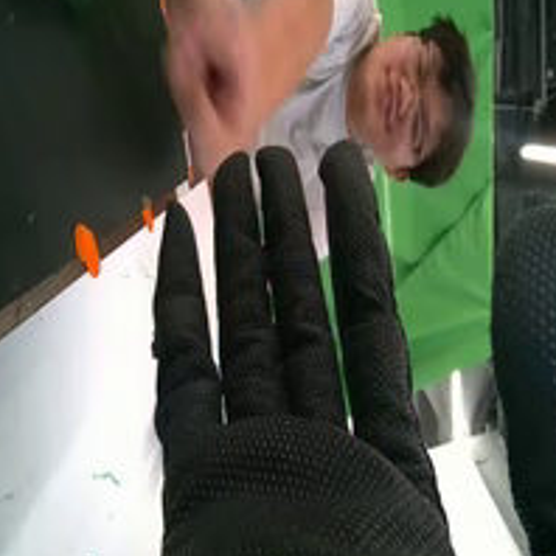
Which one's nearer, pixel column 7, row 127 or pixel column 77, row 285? pixel column 7, row 127
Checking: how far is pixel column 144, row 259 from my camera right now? 254 millimetres
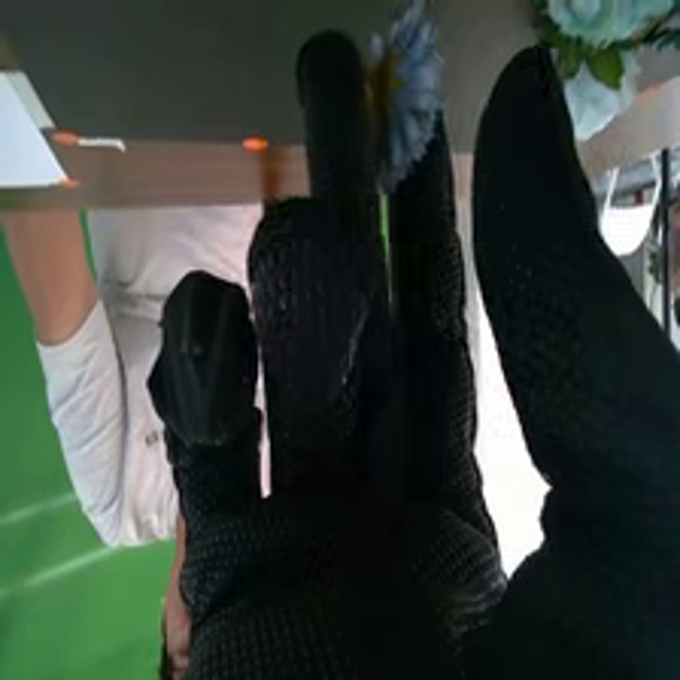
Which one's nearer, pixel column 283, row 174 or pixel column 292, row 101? pixel column 292, row 101
